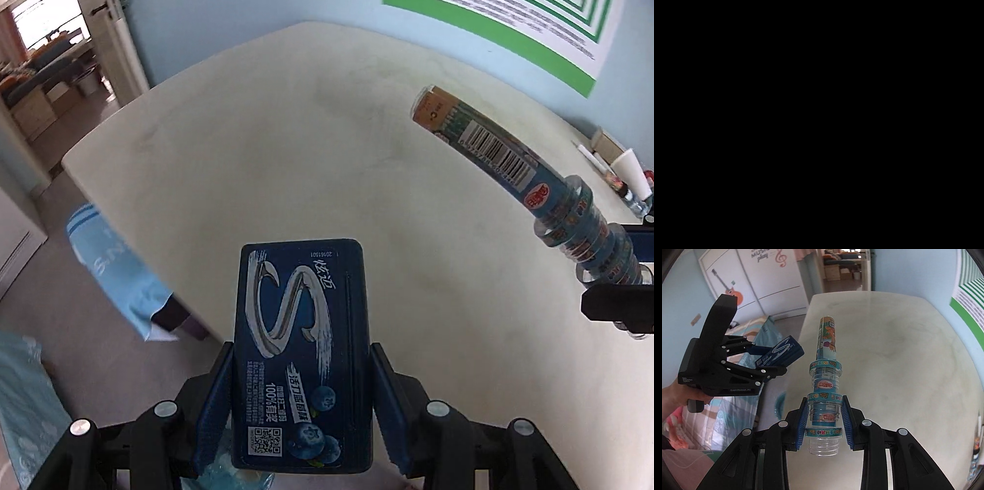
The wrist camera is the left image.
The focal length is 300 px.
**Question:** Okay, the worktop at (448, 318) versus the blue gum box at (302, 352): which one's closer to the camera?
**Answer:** The blue gum box

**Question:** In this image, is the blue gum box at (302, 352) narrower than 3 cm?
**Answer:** No

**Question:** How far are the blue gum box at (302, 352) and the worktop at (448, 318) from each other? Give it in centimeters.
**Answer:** 15.6 cm

